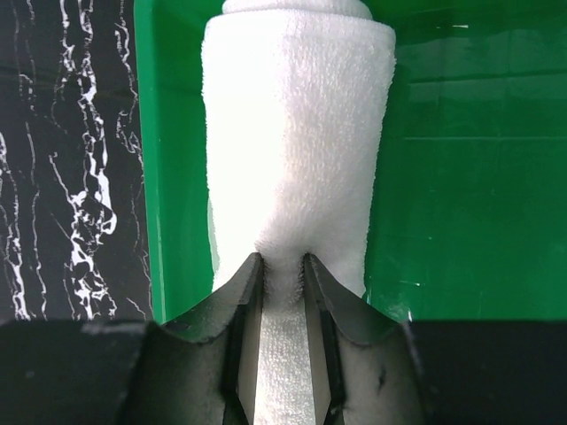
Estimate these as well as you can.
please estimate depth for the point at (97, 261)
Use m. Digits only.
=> 0.288
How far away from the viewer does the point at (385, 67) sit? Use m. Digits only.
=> 0.137
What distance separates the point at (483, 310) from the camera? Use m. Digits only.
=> 0.173
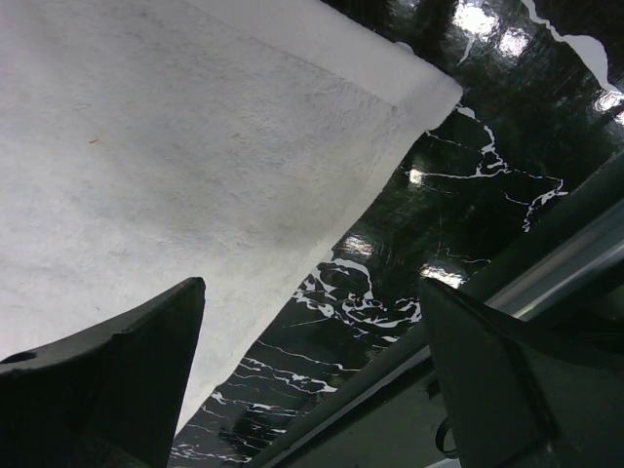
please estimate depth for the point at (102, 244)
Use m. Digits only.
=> 0.189
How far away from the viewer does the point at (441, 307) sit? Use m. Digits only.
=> 0.126
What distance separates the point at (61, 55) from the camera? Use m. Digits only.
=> 0.129
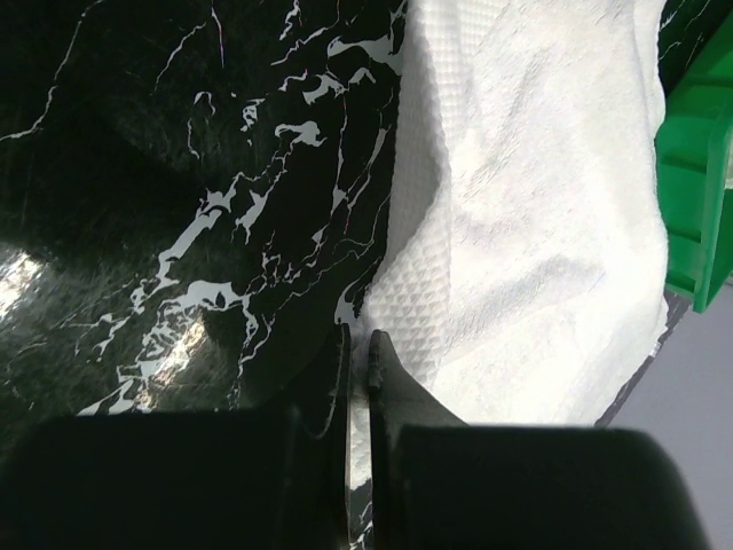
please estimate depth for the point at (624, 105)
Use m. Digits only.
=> 0.324
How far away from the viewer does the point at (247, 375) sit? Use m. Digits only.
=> 0.219
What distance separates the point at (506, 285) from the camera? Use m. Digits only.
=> 0.334
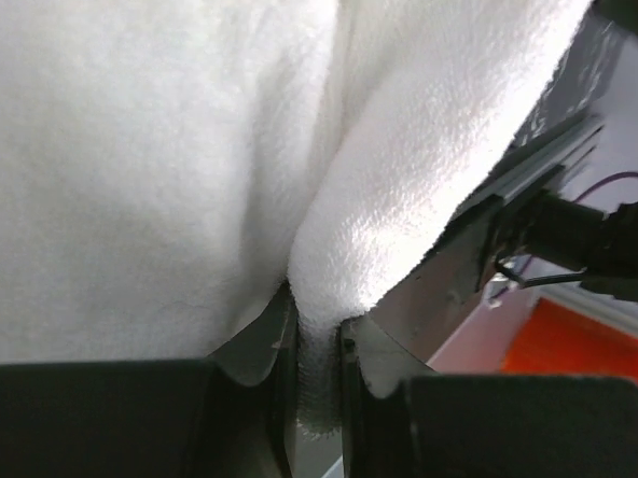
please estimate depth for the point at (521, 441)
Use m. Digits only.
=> 0.030
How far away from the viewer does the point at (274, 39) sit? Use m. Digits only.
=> 0.117
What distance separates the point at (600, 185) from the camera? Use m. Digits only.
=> 0.634
